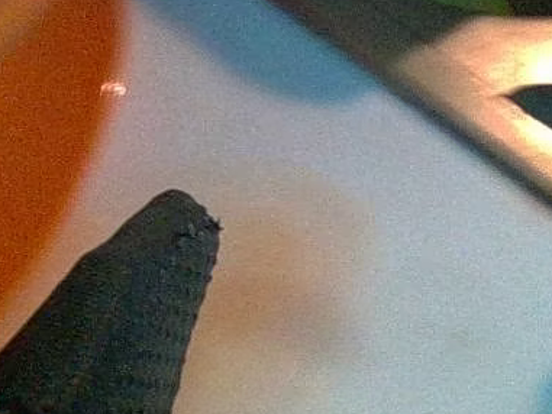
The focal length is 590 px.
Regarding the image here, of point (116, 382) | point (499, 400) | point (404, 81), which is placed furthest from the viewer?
point (404, 81)

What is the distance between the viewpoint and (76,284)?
7.4 cm

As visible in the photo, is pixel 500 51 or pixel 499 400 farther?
pixel 500 51

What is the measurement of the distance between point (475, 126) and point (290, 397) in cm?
10.1

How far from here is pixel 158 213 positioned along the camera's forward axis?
94 millimetres

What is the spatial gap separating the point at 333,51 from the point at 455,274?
0.282 feet

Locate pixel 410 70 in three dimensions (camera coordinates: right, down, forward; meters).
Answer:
(0.045, -0.046, 0.195)

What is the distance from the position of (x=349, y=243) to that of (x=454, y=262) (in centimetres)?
3.0

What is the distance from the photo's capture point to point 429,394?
0.490ft

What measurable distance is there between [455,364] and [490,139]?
2.81 inches

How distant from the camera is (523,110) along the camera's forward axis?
0.602 feet

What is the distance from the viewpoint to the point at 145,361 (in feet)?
0.245

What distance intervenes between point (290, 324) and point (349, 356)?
17 millimetres

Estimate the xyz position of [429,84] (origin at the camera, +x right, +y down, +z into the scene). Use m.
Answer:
(0.051, -0.041, 0.191)

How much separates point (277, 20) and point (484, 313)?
11.9 centimetres

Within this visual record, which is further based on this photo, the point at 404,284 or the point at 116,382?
the point at 404,284

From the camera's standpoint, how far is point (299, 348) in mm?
153

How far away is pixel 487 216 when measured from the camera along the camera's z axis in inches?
6.74

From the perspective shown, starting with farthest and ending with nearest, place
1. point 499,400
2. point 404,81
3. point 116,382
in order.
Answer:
1. point 404,81
2. point 499,400
3. point 116,382

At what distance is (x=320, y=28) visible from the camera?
0.203 metres

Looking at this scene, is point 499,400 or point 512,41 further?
point 512,41

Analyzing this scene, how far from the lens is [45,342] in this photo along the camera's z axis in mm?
66

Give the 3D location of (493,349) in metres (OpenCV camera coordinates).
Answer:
(0.058, 0.038, 0.155)
